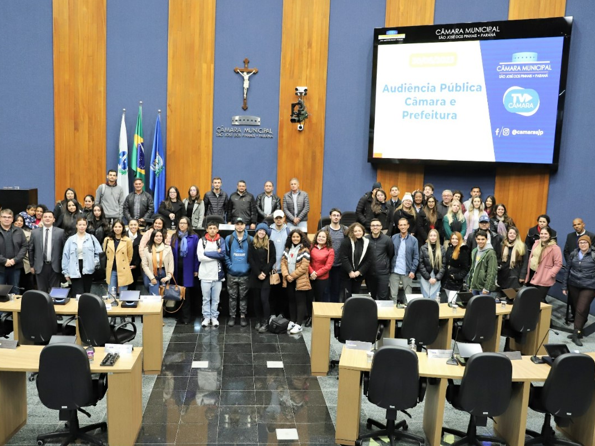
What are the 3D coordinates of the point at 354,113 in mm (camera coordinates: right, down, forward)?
(1150, -2186, 11391)

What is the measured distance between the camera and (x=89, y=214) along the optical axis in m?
8.97

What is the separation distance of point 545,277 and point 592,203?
2704mm

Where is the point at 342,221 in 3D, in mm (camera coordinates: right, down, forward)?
(831, -25, 10581)

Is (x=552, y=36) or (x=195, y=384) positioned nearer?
(x=195, y=384)

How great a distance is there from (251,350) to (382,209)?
11.5 feet

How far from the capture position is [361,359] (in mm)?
5528

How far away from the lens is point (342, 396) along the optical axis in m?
5.39

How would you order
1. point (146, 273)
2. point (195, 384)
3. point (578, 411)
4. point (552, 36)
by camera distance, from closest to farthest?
point (578, 411) → point (195, 384) → point (146, 273) → point (552, 36)

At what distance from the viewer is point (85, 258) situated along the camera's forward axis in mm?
8058

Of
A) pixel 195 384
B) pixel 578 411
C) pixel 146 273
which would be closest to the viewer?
pixel 578 411

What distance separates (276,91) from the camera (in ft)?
37.4

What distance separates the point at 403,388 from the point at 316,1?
8.45 m

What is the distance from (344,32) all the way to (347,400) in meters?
8.01

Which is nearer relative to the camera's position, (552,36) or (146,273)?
(146,273)

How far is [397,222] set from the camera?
30.7 feet

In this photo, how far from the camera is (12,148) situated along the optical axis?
11.3 metres

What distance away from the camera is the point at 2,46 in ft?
36.2

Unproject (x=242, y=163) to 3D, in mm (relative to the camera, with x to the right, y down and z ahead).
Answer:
(-1122, -1210, 11485)

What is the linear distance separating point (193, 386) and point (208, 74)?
6834 mm

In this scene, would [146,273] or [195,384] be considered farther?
[146,273]

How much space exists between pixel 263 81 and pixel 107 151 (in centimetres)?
345

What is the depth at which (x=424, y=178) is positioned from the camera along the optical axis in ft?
37.2
